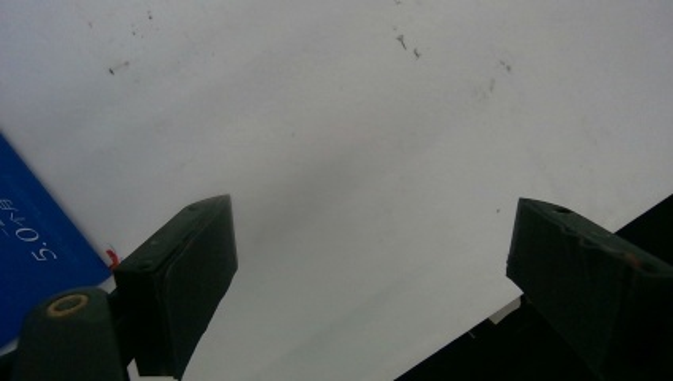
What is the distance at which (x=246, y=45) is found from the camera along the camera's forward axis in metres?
0.171

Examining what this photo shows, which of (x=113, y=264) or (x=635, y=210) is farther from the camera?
(x=635, y=210)

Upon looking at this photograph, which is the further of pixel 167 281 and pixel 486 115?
pixel 486 115

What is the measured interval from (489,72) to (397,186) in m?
0.080

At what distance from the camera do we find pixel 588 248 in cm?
7.0

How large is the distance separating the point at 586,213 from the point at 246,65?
0.213 m

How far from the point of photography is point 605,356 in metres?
0.065

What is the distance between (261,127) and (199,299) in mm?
115

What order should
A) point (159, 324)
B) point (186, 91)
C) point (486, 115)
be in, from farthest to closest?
point (486, 115) → point (186, 91) → point (159, 324)

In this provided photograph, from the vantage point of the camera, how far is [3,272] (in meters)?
0.127

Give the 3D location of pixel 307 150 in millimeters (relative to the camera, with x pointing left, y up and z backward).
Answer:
(16, 21, -181)

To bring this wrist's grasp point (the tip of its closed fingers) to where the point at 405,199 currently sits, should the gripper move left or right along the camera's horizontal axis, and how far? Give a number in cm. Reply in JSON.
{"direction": "right", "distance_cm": 2.8}

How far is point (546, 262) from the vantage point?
0.272 ft

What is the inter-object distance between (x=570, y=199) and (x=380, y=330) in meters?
0.137

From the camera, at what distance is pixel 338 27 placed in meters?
0.175

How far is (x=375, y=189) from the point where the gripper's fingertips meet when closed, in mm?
75

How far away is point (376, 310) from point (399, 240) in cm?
4.2

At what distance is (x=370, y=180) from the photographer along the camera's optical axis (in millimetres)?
187

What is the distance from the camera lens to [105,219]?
0.172 metres

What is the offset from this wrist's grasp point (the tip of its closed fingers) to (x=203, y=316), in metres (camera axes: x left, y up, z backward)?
(0.041, -0.022, 0.033)

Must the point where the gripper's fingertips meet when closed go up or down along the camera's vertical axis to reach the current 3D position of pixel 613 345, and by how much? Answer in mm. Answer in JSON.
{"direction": "down", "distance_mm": 21}

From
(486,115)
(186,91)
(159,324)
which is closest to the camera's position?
(159,324)

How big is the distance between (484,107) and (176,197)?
0.171 meters

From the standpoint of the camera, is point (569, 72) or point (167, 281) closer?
point (167, 281)

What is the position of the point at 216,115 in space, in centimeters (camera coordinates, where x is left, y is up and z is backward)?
(6.0, 3.8, -17.3)

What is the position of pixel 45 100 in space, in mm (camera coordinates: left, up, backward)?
(139, 43, -163)

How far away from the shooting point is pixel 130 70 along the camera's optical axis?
16.6 centimetres
